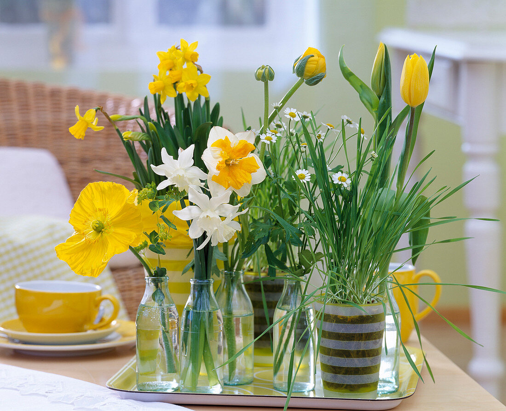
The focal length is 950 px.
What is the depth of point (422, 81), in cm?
99.9
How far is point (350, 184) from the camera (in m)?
1.052
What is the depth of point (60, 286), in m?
1.327
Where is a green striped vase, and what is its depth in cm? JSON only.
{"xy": [350, 347], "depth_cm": 105.1}
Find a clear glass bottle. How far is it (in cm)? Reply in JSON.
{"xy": [389, 346], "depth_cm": 111.6}
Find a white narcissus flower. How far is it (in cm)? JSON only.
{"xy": [210, 217], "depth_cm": 98.3}
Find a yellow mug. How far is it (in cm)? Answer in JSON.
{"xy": [61, 305], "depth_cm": 127.6}
